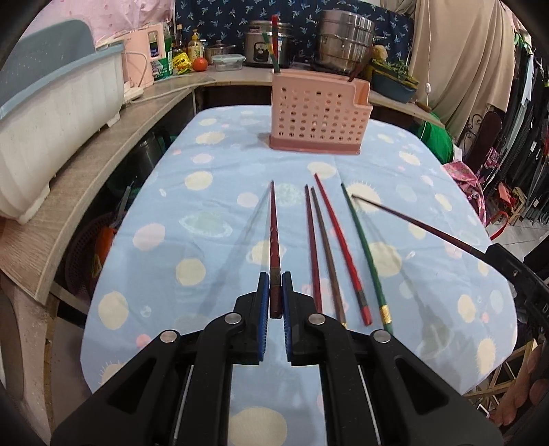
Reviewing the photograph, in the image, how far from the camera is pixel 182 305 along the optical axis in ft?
0.62

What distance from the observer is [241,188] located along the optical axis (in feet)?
1.00

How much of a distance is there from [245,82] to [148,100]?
1.165 ft

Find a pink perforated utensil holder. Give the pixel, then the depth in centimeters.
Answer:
[317, 115], 32.7 centimeters

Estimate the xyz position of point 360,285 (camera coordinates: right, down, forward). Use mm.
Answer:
(94, 70, 212)

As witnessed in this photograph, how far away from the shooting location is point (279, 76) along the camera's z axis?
27.3 cm

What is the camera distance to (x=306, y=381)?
0.497 ft

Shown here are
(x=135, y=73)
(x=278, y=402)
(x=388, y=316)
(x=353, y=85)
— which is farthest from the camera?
(x=135, y=73)

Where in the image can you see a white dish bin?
(51, 113)

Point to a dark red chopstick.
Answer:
(273, 233)

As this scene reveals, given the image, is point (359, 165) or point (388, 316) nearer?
point (388, 316)

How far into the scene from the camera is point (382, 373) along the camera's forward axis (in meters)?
0.05

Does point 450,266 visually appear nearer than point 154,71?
Yes

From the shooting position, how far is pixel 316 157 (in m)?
0.37

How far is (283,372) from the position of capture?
0.515 ft

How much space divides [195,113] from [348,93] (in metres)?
0.63

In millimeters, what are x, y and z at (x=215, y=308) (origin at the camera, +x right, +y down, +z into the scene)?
(-59, 86, 193)

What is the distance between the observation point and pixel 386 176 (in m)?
0.35

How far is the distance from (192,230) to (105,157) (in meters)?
0.20

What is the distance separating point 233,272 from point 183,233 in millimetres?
85
